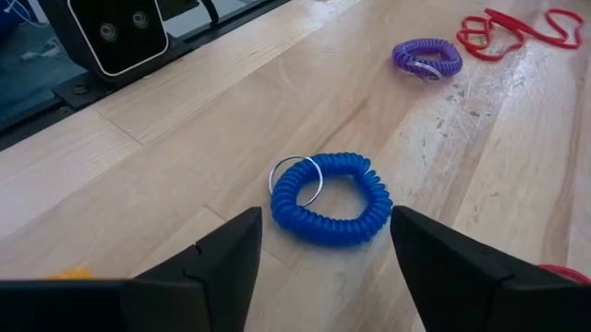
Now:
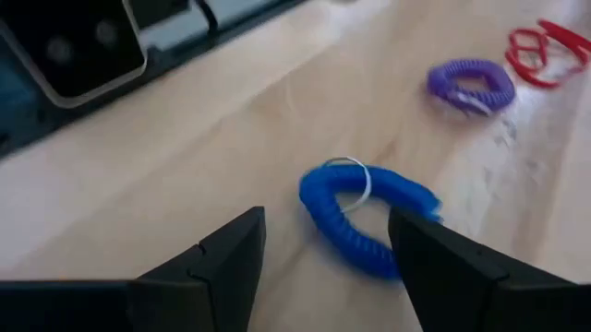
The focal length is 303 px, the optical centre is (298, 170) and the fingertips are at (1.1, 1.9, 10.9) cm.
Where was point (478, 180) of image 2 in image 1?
[431, 126]
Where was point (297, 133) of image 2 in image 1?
[290, 96]
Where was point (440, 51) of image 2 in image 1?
[402, 35]
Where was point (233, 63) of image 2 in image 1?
[232, 48]
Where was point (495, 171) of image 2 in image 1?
[445, 119]
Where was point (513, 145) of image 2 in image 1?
[461, 100]
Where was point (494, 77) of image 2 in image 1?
[445, 51]
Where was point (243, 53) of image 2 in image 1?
[240, 41]
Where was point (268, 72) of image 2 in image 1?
[262, 53]
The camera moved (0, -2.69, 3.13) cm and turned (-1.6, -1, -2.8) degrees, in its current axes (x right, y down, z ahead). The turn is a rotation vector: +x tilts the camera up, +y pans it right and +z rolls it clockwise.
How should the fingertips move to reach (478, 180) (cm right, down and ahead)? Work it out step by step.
Same point in image 1: (431, 126)
Lens distortion: small
With the camera's turn undone = (431, 126) rotated by (1.6, 1, 2.8) degrees = (440, 124)
Disparity in y = 124 - 180 = -56 px
Pixels from centre = 124 - 170 = -46 px
Depth = (focal length * move down - pixels from centre * move ahead) / disparity = (303 * (-2.69) - (-46) * 3.13) / (-56) = (-815.07 - (-143.98)) / (-56) = -671.09 / (-56) = 12.0 cm
Right of the camera = (x - centre x) * depth / focal length = (478 - 298) * 12.0 / 303 = 7.1 cm
Down from the camera = (y - centre y) * depth / focal length = (180 - 170) * 12.0 / 303 = 0.4 cm
From the fingertips = (right, down, depth) - fingertips = (7.1, 0.4, 12.0) - (1.1, 1.9, 10.9) = (6.0, -1.5, 1.1) cm
Between the fingers? no
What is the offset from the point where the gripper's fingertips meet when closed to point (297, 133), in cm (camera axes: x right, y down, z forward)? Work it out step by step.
Same point in image 1: (290, 96)
Lens distortion: small
With the camera's turn undone = (290, 96) rotated by (1.6, 1, 2.8) degrees = (299, 87)
Disparity in y = 87 - 133 = -46 px
Pixels from centre = 87 - 170 = -83 px
Depth = (focal length * move down - pixels from centre * move ahead) / disparity = (303 * (-2.69) - (-83) * 3.13) / (-46) = (-815.07 - (-259.79)) / (-46) = -555.28 / (-46) = 12.1 cm
Right of the camera = (x - centre x) * depth / focal length = (297 - 298) * 12.1 / 303 = 0.0 cm
Down from the camera = (y - centre y) * depth / focal length = (133 - 170) * 12.1 / 303 = -1.5 cm
From the fingertips = (right, down, depth) - fingertips = (0.0, -1.5, 12.1) - (1.1, 1.9, 10.9) = (-1.1, -3.4, 1.2) cm
Between the fingers? no
